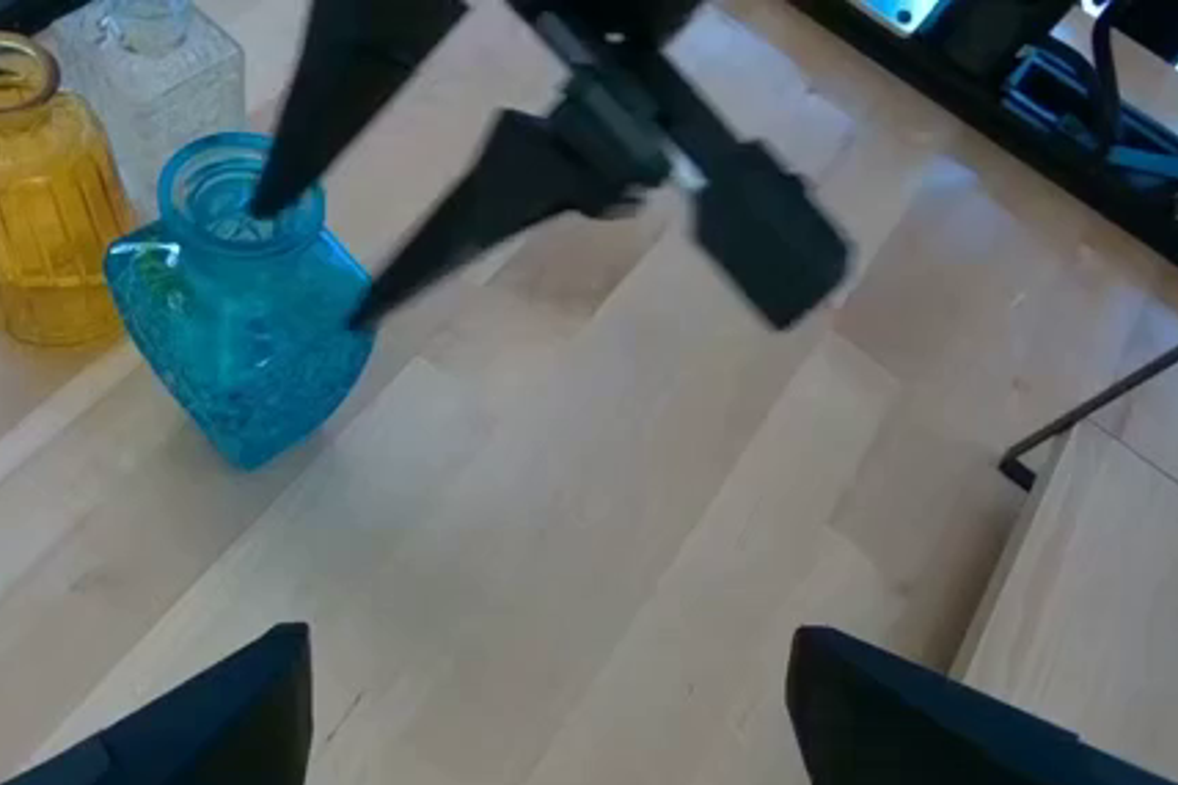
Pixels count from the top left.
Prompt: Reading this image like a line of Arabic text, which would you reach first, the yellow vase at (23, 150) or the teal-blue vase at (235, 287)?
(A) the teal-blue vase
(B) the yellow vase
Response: (A)

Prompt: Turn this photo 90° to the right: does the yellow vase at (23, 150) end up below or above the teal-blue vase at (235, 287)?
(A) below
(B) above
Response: (B)

